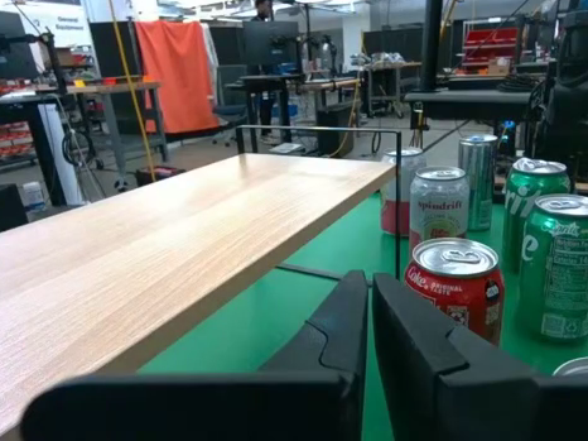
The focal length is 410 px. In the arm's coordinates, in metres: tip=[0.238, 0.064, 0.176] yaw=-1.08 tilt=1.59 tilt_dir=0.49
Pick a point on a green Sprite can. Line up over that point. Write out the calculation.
Green Sprite can: at (568, 226)
Where the gripper would land: (369, 407)
Offset right in the picture ≈ 0.176 m
Offset up in the picture ≈ 0.205 m
Picture right, in the arm's axes = (cos(yaw), sin(yaw)) = (cos(-1.08), sin(-1.08)) = (0.471, -0.882)
Picture up, in the arm's axes = (-sin(yaw), cos(yaw)) = (0.882, 0.471)
Move = offset right × picture right + offset up × picture up = 0.176 × (0.471, -0.882) + 0.205 × (0.882, 0.471) = (0.264, -0.059) m
New position = tip + move = (0.238, 0.064) + (0.264, -0.059) = (0.502, 0.005) m
Length of the move = √(0.264² + (-0.059)²) = 0.271 m
Lined up to begin with (within 0.02 m)? 0.271 ≥ 0.02, so no
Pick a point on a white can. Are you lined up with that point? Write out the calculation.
White can: at (438, 190)
Where the gripper would land: (369, 407)
Offset right in the picture ≈ 0.102 m
Offset up in the picture ≈ 0.325 m
Picture right, in the arm's axes = (cos(yaw), sin(yaw)) = (cos(-1.08), sin(-1.08)) = (0.471, -0.882)
Picture up, in the arm's axes = (-sin(yaw), cos(yaw)) = (0.882, 0.471)
Move = offset right × picture right + offset up × picture up = 0.102 × (0.471, -0.882) + 0.325 × (0.882, 0.471) = (0.335, 0.063) m
New position = tip + move = (0.238, 0.064) + (0.335, 0.063) = (0.573, 0.127) m
Length of the move = √(0.335² + 0.063²) = 0.341 m
Lined up (within 0.02 m)? 0.341 ≥ 0.02, so no
